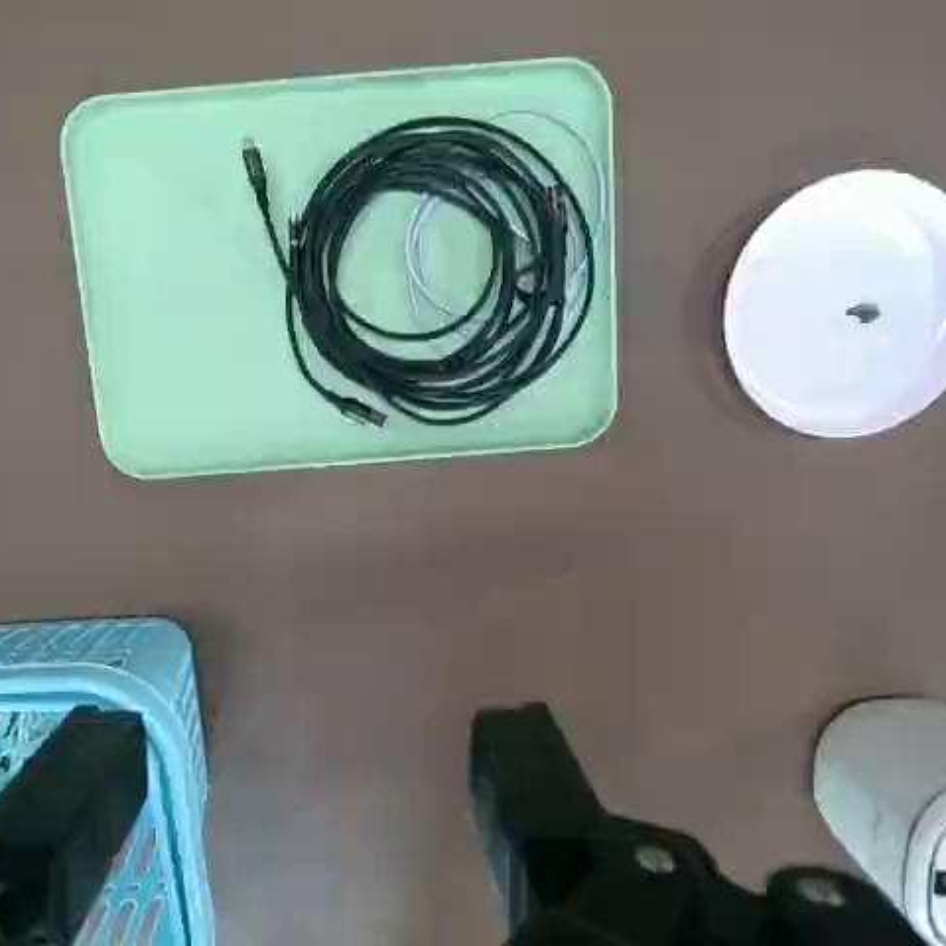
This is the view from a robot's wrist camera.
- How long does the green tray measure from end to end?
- 38.2 cm.
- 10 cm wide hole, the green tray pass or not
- Nope.
